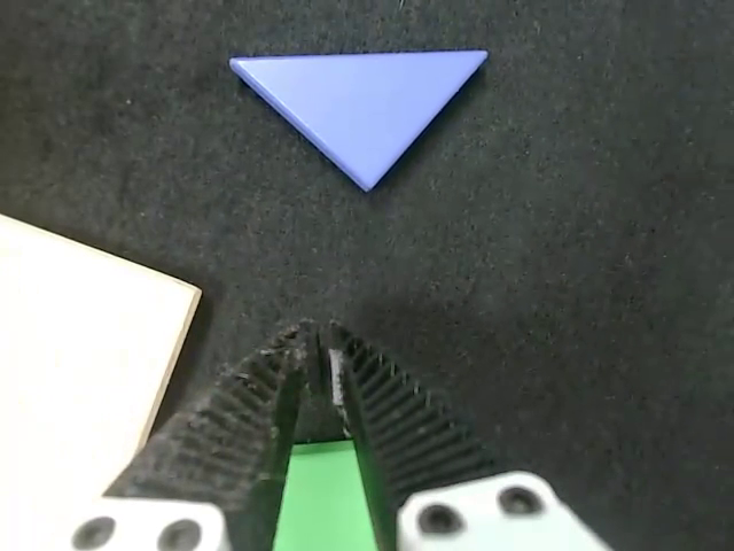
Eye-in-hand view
Q1. What is the depth value of the blue triangle near (361, 103)? Round it.
A1. 14 cm.

Q2. distance from camera to the point at (148, 47)? Round it.
A2. 14 cm.

Q3. Find the depth of the point at (387, 141). Round it.
A3. 14 cm.

Q4. Camera distance of the point at (34, 494)? Round it.
A4. 14 cm.

Q5. How far away from the viewer does the point at (289, 177) sit? Round it.
A5. 14 cm.

